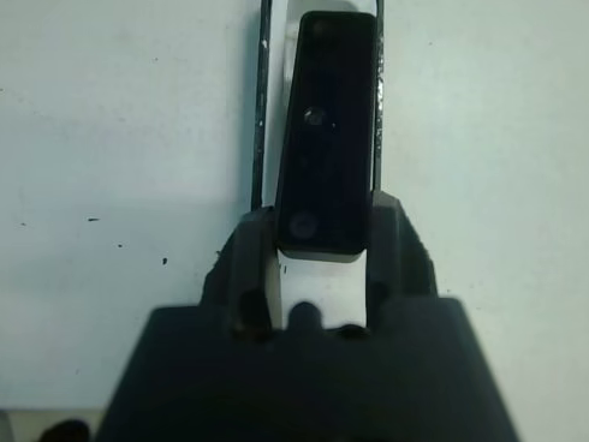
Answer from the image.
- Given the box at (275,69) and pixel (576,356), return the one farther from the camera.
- Pixel (576,356).
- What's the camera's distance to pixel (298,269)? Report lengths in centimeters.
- Close to 14.8 centimeters.
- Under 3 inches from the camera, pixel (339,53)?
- Nope
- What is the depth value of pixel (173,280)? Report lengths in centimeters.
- Roughly 14.4 centimeters.
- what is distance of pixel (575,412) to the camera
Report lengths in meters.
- Estimated at 0.155 meters.
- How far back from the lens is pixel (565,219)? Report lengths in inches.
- Its depth is about 6.4 inches.
